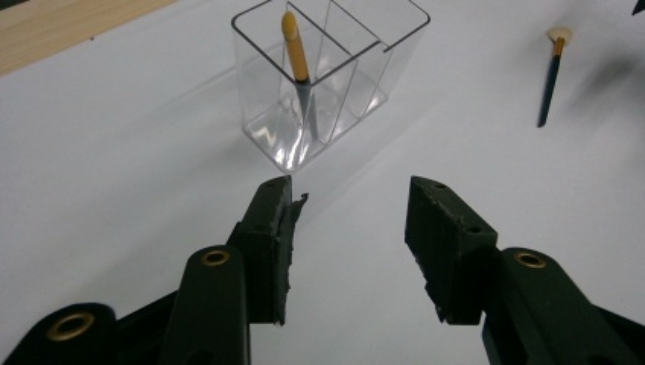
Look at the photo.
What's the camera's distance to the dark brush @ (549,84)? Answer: About 343 mm.
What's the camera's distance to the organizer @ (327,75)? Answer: About 170 mm.
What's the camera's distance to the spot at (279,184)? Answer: About 96 mm.
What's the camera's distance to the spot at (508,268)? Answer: About 64 mm.
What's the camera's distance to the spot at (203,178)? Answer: About 241 mm.
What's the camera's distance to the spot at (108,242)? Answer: About 212 mm.
